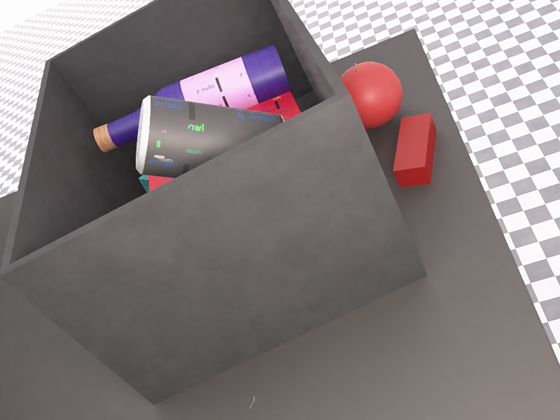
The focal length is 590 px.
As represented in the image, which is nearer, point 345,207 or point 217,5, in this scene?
point 345,207

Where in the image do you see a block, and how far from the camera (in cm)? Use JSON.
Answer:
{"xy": [415, 150], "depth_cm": 64.8}

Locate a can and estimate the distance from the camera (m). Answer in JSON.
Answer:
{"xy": [192, 134], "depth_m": 0.476}

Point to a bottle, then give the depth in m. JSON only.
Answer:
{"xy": [211, 87], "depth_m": 0.661}

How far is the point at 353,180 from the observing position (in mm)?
473

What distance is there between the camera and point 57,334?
73.5 centimetres

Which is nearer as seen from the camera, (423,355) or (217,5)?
(423,355)

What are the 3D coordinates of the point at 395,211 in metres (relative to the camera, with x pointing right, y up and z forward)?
(0.098, -0.001, 0.504)

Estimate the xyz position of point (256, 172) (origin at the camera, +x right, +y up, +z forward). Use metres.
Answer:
(-0.018, 0.028, 0.448)

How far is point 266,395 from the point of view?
0.548 metres

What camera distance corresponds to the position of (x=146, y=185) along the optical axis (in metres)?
0.681

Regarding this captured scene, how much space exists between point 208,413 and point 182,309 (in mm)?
115

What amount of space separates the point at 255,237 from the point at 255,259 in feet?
0.080

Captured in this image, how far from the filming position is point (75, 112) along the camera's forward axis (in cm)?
74.9

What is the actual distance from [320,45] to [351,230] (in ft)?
7.775

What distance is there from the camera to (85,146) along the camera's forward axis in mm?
728

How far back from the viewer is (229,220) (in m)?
0.471

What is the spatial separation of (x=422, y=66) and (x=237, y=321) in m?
0.447

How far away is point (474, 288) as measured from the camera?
0.533 m

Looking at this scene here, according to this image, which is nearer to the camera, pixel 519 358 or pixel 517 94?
pixel 519 358
